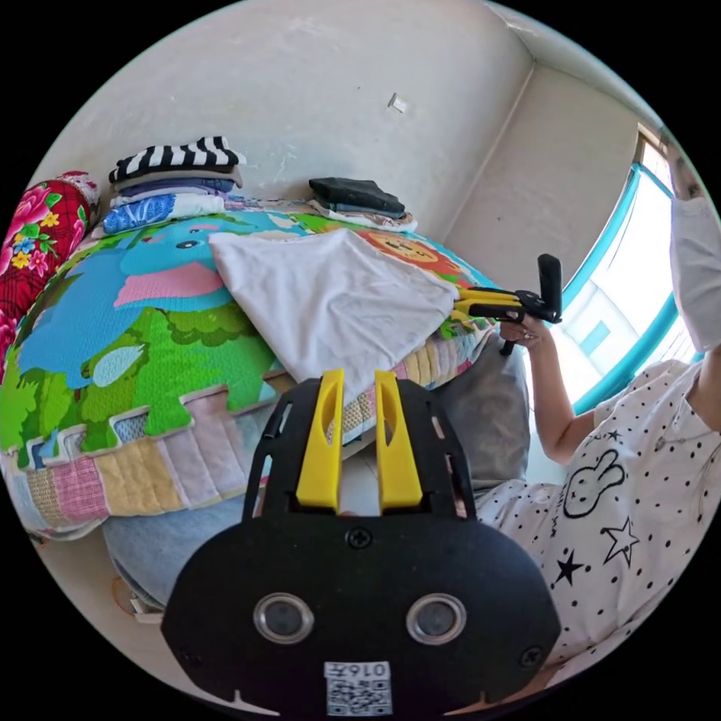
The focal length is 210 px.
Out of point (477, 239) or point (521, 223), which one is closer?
point (521, 223)

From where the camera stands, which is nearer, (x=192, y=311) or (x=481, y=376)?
(x=192, y=311)

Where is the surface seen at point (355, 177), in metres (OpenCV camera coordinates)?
(-0.035, -1.078, 1.001)

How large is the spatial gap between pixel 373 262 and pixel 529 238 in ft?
5.50

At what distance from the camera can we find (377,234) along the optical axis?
777 mm

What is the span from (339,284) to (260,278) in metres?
0.13

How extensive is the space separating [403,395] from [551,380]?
41.4 cm

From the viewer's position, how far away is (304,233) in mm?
543

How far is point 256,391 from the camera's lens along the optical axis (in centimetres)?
19.9

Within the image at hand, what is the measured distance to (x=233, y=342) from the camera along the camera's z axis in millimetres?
224

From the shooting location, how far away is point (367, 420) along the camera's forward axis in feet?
0.93

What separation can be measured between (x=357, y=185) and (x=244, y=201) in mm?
540

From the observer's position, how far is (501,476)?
1.200ft

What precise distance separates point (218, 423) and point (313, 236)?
0.41 metres

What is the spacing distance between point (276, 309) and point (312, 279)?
0.11m

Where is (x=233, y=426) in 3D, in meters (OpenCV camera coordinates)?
(-0.127, 0.065, 0.188)

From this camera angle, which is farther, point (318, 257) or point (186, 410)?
point (318, 257)

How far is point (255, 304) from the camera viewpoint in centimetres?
25.1

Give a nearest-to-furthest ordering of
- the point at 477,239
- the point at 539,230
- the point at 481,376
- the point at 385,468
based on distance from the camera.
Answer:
the point at 385,468
the point at 481,376
the point at 539,230
the point at 477,239

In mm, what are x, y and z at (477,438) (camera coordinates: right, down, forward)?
(267, 176, 425)

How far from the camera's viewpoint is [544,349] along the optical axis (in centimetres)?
32.1

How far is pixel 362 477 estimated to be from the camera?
74.2 centimetres

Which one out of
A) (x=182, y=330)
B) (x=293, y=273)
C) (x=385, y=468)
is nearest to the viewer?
(x=385, y=468)
